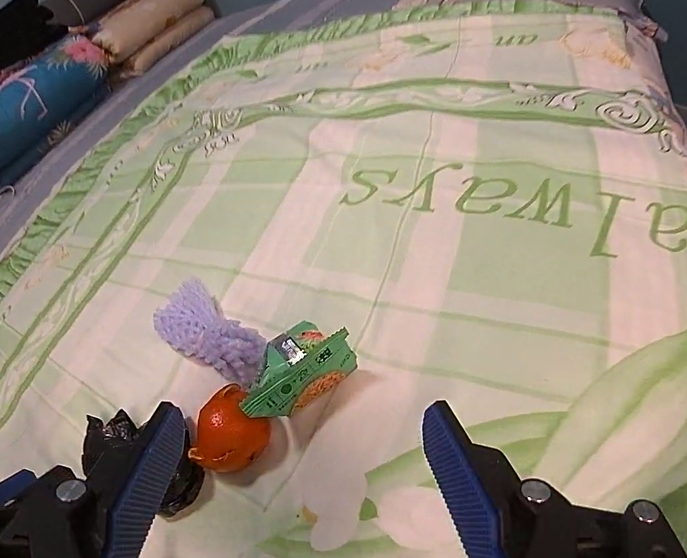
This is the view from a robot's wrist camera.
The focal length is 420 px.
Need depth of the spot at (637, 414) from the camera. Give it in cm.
Depth: 19.9cm.

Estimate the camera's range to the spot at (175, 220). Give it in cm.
50.2cm from the camera.

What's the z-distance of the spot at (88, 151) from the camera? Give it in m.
Roughly 0.928m.

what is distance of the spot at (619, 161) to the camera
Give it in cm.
I'd say 32.0cm.

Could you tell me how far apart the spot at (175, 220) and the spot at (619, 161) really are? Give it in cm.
Around 51.3cm, point to point.

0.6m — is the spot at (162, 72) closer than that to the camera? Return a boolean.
false

